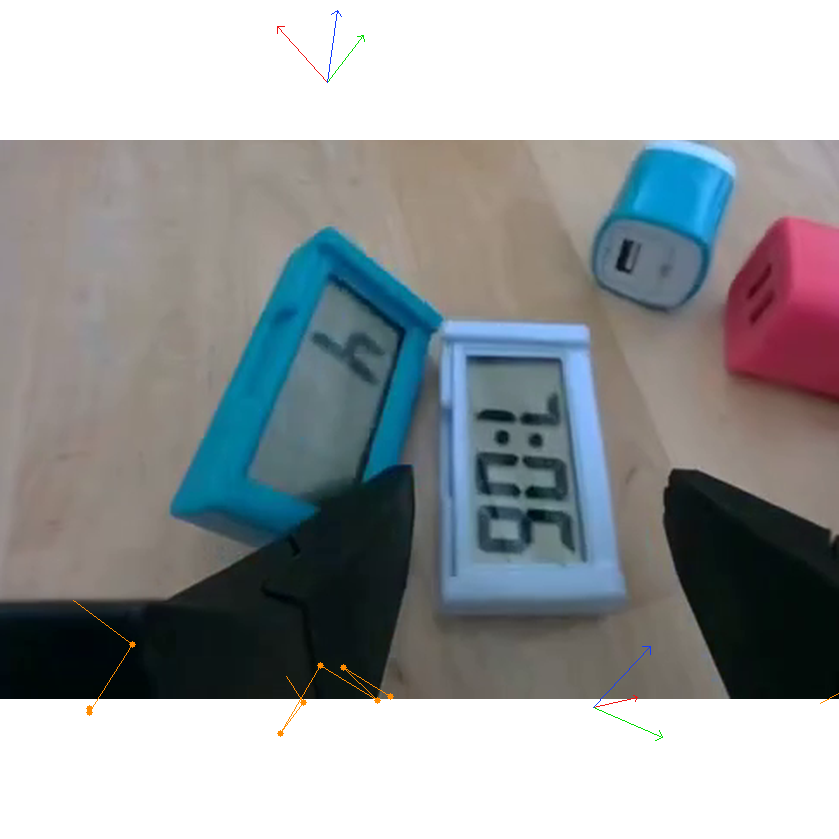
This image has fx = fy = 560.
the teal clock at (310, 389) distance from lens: 11 cm
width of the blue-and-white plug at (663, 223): 3 cm
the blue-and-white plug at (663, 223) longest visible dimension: 4 cm
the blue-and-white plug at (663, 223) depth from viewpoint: 13 cm
